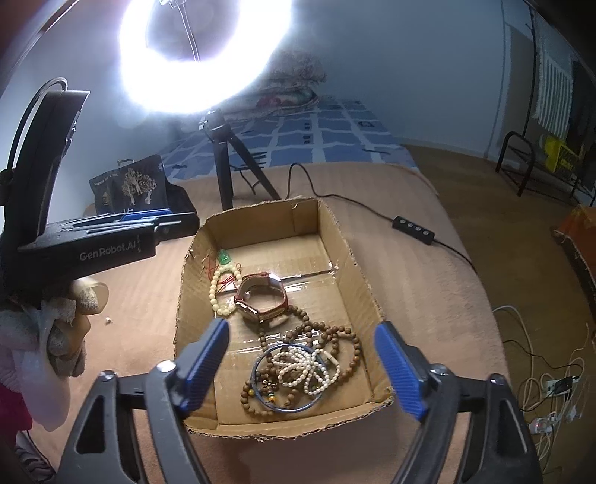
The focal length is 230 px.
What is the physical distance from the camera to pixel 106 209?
13.69 inches

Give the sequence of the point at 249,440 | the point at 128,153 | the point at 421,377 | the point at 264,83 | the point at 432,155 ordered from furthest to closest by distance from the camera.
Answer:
the point at 432,155, the point at 264,83, the point at 128,153, the point at 249,440, the point at 421,377

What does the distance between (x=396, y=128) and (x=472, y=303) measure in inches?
61.03

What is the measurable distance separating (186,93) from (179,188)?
173mm

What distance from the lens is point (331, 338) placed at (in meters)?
0.222

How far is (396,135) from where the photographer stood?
4.531ft

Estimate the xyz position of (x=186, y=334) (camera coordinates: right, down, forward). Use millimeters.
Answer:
(-109, 73, 192)

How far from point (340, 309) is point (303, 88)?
98.7cm

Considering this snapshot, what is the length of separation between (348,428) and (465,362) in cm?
15.1

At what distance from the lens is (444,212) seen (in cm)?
37.2

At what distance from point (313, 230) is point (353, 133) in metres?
0.552

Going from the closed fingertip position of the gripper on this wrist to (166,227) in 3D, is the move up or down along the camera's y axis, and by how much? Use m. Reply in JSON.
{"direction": "up", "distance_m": 0.059}

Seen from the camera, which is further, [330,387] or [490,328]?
[490,328]

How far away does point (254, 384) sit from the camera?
0.625ft

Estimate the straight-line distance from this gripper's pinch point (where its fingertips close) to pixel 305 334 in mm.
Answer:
109

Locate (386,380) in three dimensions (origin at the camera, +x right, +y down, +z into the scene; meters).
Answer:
(0.069, 0.096, 0.154)

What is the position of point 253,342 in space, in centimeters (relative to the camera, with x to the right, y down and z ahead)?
(-5.0, 9.0, 23.2)

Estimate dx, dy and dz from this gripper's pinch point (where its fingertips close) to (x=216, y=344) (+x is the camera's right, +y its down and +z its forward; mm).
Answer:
(-39, 2, -36)

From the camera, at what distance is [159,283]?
30.4 centimetres

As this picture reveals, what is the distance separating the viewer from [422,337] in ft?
0.723

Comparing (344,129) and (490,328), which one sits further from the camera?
(344,129)

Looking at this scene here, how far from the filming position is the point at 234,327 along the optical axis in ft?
0.810

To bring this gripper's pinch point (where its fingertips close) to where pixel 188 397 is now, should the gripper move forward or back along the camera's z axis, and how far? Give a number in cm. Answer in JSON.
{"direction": "back", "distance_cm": 6.8}

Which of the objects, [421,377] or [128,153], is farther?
[128,153]

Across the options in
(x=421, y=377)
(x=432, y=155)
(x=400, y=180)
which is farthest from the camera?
(x=432, y=155)

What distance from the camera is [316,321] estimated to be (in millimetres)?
243

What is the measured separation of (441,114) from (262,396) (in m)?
1.865
